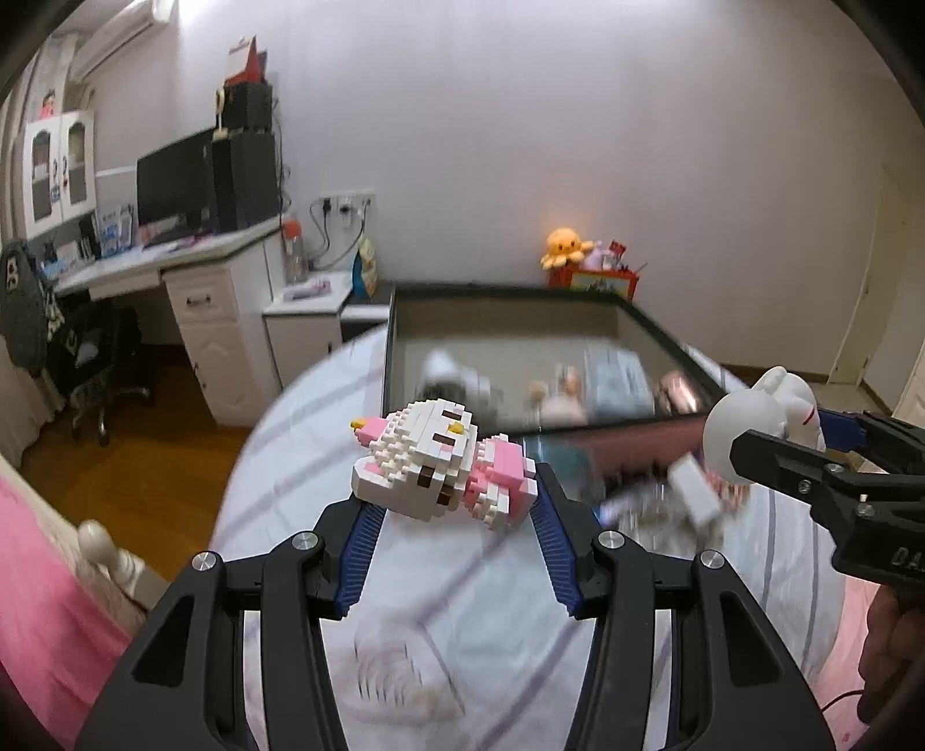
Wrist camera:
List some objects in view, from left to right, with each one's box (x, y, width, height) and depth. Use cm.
1. white wall cabinet: [163, 241, 119, 185], 95.7 cm
2. black speaker: [207, 131, 73, 102], 95.8 cm
3. plastic bottle: [283, 219, 26, 66], 128.6 cm
4. black storage box: [382, 285, 344, 218], 40.2 cm
5. orange octopus plush: [541, 228, 53, 42], 121.7 cm
6. red box: [548, 265, 91, 35], 123.8 cm

